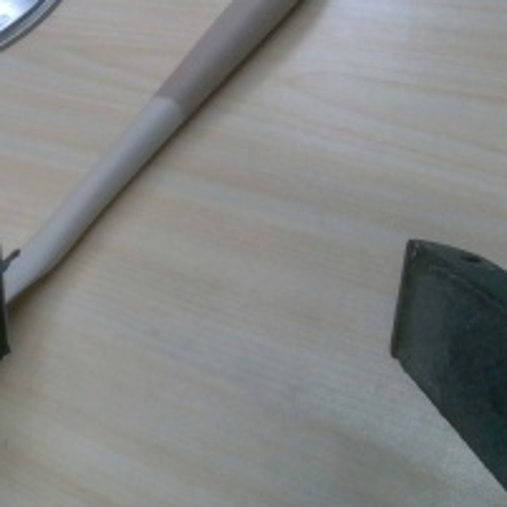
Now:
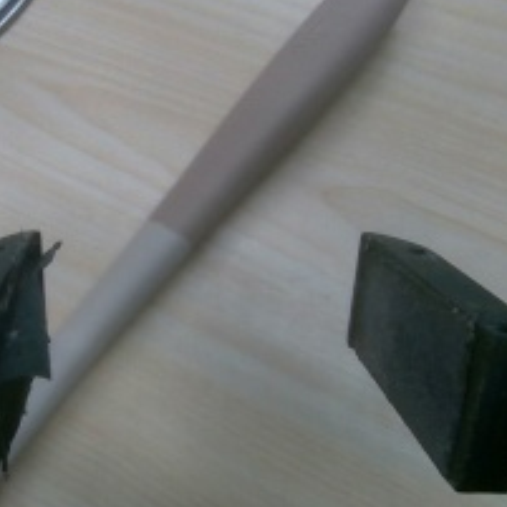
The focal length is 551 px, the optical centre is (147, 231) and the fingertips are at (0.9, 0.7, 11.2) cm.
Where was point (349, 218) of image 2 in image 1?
[308, 92]
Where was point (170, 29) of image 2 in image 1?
[163, 4]
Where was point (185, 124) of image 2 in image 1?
[176, 55]
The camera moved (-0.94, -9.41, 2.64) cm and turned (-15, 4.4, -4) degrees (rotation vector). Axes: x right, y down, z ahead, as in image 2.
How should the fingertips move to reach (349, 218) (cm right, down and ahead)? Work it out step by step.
Same point in image 1: (308, 92)
Lens distortion: small
Corrected for the turn = (308, 92) rotated by (15, -4.4, 4) degrees = (293, -60)
Disparity in y = -60 - 218 = -278 px
Pixels from centre = -60 - 231 = -291 px
Depth = (focal length × move down - pixels from centre × move ahead) / disparity = (551 × (-9.41) - (-291) × 2.64) / (-278) = (-5184.91 - (-768.24)) / (-278) = -4416.67 / (-278) = 15.9 cm
Right of the camera = (x - centre x) × depth / focal length = (349 - 147) × 15.9 / 551 = 5.8 cm
Down from the camera = (y - centre y) × depth / focal length = (218 - 231) × 15.9 / 551 = -0.4 cm
Offset = (right, down, depth) - fingertips = (5.8, -0.4, 15.9) - (0.9, 0.7, 11.2) = (4.9, -1.1, 4.7) cm
Between the fingers? no
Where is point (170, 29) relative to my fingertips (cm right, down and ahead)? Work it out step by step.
Same point in image 1: (163, 4)
Lens distortion: small
Corrected for the turn = (163, 4) rotated by (15, -4.4, 4) degrees = (144, -189)
Disparity in y = -189 - 29 = -218 px
Pixels from centre = -189 - 231 = -420 px
Depth = (focal length × move down - pixels from centre × move ahead) / disparity = (551 × (-9.41) - (-420) × 2.64) / (-218) = (-5184.91 - (-1108.8)) / (-218) = -4076.11 / (-218) = 18.7 cm
Right of the camera = (x - centre x) × depth / focal length = (170 - 147) × 18.7 / 551 = 0.8 cm
Down from the camera = (y - centre y) × depth / focal length = (29 - 231) × 18.7 / 551 = -6.9 cm
Offset = (right, down, depth) - fingertips = (0.8, -6.9, 18.7) - (0.9, 0.7, 11.2) = (-0.1, -7.6, 7.5) cm
Between the fingers? no
